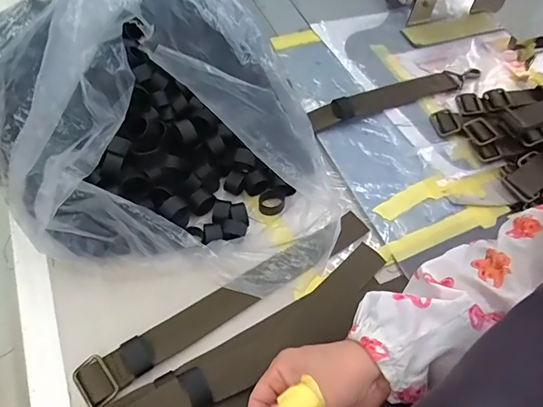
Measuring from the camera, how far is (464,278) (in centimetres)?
33.4

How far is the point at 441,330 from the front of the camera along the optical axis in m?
0.308

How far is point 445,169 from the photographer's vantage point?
1.841 ft

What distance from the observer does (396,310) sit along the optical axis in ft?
1.047

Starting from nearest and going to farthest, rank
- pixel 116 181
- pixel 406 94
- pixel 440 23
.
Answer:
pixel 116 181 < pixel 406 94 < pixel 440 23

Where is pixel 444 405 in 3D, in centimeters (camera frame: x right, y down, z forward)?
(9.1, 10.7, 23.0)

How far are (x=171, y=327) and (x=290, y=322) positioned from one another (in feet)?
0.385

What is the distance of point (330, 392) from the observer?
1.010 ft

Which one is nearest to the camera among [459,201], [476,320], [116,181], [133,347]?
[476,320]

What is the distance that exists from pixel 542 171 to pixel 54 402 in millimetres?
596

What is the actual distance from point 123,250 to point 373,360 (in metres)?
0.274

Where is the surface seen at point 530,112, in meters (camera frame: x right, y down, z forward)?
(0.341, -0.120, 0.573)

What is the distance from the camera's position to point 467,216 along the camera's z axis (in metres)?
0.525

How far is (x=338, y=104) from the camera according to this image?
0.587 meters

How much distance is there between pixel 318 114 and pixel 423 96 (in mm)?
166

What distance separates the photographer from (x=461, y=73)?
0.675 m

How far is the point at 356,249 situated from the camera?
0.486 meters

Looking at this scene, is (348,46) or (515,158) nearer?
(515,158)

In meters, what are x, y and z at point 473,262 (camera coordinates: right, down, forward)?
(0.165, 0.048, 0.355)

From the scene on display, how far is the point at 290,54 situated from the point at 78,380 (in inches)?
20.15

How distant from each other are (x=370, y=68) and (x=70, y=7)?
0.471 metres

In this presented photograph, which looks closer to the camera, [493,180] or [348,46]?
[493,180]

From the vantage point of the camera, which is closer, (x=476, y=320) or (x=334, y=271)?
(x=476, y=320)
